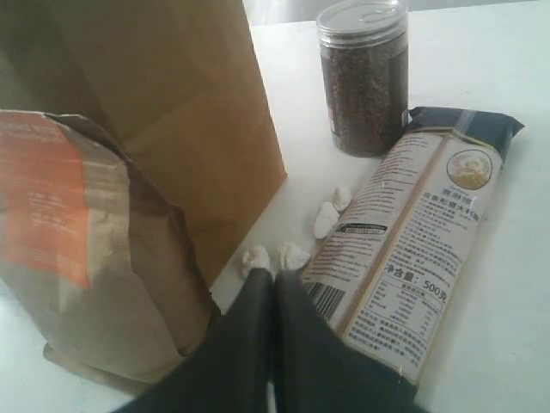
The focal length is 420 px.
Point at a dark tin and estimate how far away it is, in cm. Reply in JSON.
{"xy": [362, 78], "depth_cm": 35.1}
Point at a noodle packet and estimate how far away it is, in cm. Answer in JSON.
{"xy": [407, 240], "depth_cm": 27.8}
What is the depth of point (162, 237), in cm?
21.4
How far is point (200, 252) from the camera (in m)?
0.30
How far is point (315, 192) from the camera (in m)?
0.38
